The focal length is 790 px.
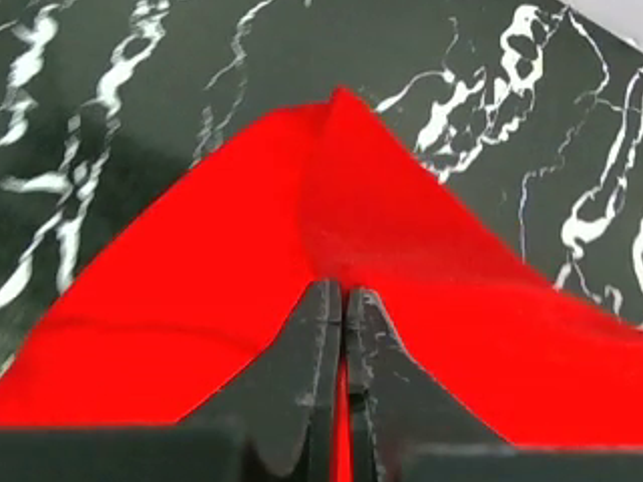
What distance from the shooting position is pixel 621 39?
0.380 meters

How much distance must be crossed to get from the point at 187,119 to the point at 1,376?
0.124 m

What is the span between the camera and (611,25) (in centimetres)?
37.4

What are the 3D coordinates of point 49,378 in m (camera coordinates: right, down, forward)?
(-0.101, 0.051, 0.299)

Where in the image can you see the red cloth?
(374, 221)

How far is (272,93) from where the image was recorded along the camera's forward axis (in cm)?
33.6

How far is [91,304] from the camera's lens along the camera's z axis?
307mm

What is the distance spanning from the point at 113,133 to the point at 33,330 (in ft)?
0.273

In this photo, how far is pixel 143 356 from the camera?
29.7 centimetres

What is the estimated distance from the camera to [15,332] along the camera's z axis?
1.005ft

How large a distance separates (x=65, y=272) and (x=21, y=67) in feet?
0.272

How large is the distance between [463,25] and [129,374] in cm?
21.3

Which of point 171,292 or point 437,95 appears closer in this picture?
point 171,292

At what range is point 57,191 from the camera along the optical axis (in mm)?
313

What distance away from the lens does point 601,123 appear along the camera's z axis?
37.5cm

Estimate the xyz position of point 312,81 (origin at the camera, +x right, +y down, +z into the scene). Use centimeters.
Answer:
(-0.4, -7.0, 34.0)

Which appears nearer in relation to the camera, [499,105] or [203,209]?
[203,209]

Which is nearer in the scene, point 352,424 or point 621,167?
point 352,424
